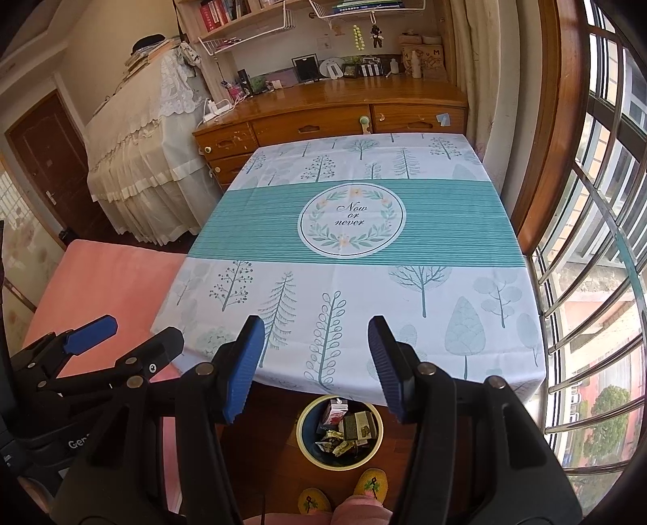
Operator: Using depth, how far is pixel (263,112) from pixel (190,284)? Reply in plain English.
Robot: It comes to 77.1 cm.
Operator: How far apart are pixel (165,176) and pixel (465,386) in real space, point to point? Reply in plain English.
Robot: ~148.4 cm
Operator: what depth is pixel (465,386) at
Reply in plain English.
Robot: Maybe 6.7 cm.
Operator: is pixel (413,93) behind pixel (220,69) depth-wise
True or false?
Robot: false
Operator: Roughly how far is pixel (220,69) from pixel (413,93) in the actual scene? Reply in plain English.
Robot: It comes to 103.7 cm.
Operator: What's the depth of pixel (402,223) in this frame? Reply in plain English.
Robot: Around 42.2 cm.
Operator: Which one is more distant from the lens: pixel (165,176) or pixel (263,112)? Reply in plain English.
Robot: pixel (165,176)
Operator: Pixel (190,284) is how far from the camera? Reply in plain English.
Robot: The depth is 45.0 cm.
